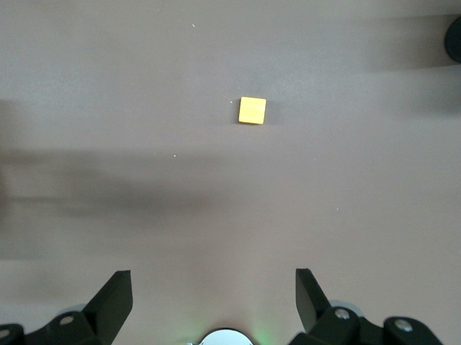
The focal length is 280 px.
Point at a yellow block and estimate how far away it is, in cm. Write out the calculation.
Location: (252, 108)
Endpoints: (250, 123), (253, 98)
Size in pixels = sqrt((253 - 250)^2 + (123 - 98)^2) = 25 px
True size: about 5.0 cm
Depth = focal length * true size / size in pixels = 280 * 5.0 / 25 = 56.0 cm
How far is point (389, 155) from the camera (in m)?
0.620
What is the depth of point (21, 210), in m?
0.673
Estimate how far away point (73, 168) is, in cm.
64.7
